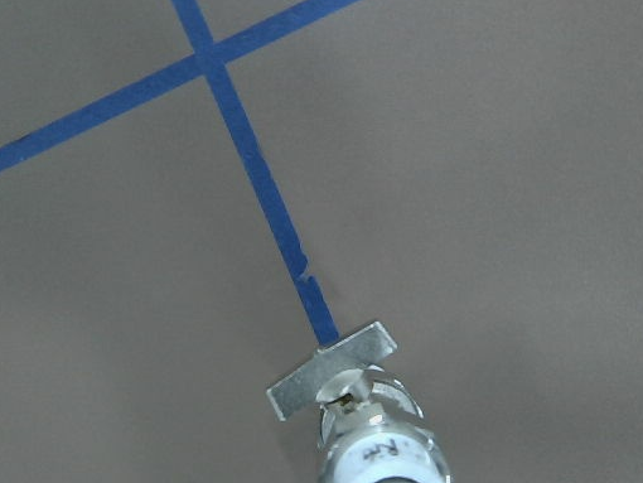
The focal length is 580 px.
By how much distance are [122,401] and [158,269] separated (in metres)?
0.066

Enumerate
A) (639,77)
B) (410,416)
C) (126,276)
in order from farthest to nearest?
(126,276), (639,77), (410,416)

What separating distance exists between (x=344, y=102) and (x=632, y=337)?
0.159 metres

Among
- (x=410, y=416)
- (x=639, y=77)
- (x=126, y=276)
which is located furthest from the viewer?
(x=126, y=276)

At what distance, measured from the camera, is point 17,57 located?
0.263m

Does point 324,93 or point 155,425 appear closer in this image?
point 324,93

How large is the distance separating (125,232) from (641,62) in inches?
9.23

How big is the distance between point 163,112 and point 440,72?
12.3 centimetres

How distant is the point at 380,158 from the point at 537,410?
130 millimetres

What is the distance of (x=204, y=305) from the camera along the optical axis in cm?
26.7

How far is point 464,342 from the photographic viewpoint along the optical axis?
25.8 cm

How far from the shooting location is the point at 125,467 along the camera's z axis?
27.8cm

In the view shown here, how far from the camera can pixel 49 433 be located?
0.280 m

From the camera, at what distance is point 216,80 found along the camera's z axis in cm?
25.6

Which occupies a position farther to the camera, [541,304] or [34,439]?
[34,439]

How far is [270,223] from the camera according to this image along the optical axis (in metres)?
0.260

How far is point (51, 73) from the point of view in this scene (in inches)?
10.32

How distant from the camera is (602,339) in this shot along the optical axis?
0.252 m

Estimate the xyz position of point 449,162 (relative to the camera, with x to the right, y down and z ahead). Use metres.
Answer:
(0.055, -0.034, 0.251)

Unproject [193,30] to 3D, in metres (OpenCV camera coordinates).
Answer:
(-0.057, -0.093, 0.255)

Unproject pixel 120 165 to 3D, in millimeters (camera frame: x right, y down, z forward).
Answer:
(-92, -35, 264)

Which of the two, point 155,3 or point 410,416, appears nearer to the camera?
point 410,416
